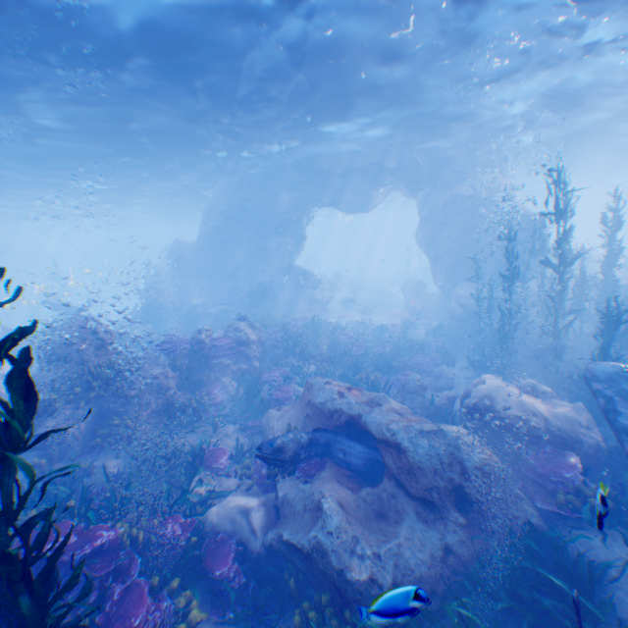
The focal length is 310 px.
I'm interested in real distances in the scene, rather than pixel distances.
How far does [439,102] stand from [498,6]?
5.98 metres

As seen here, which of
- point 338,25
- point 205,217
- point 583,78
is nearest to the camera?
point 338,25

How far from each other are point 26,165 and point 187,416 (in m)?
19.9

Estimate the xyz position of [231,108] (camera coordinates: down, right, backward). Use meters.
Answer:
(-9.18, -3.70, -14.02)

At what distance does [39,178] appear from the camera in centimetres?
2167

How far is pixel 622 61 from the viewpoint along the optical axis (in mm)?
12688

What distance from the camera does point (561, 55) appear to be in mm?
11938

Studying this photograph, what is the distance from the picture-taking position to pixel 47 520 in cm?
328

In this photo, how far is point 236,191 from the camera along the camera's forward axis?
25.2 meters

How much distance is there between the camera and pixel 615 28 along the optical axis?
1063cm

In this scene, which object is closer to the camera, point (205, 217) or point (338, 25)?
point (338, 25)

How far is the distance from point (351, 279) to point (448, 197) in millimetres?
21612

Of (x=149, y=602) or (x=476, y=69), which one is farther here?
(x=476, y=69)

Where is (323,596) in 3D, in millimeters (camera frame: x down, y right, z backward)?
(5201, 172, -5789)

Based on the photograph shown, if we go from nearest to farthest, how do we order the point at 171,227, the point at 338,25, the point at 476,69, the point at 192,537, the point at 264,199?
the point at 192,537
the point at 338,25
the point at 476,69
the point at 264,199
the point at 171,227

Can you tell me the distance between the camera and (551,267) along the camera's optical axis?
1059 cm

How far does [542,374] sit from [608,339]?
8.15ft

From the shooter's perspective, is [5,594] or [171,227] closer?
[5,594]

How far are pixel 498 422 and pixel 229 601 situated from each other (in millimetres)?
7593

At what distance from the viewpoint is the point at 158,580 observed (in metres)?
6.34

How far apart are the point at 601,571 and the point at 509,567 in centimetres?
140

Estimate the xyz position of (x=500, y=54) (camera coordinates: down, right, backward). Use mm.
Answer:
(-9564, 6888, -11570)

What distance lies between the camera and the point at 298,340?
15797 millimetres
